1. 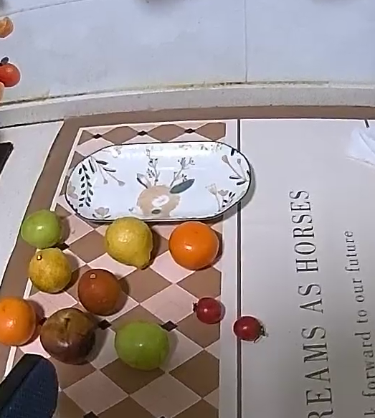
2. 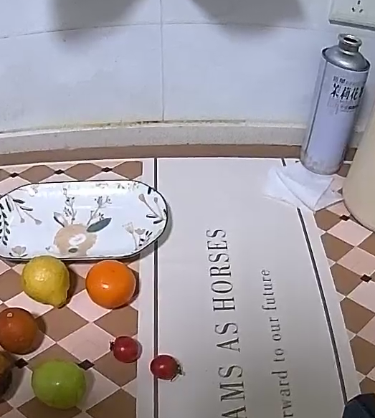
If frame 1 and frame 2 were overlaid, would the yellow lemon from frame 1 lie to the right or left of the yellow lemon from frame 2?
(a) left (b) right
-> b
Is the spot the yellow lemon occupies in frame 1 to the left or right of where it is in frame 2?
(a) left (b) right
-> b
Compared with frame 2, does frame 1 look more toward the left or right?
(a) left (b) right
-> a
